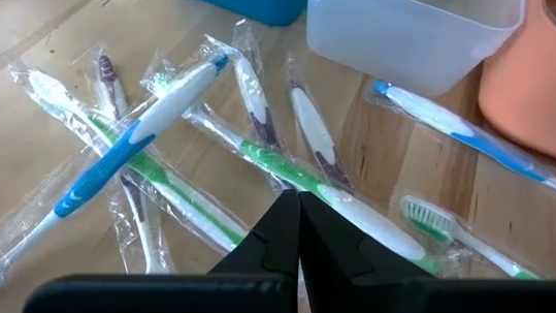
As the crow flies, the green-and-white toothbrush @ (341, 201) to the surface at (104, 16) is 22.9 cm.
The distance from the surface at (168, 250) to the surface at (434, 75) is 19.4 cm.
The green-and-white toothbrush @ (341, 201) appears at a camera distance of 17.6 cm.
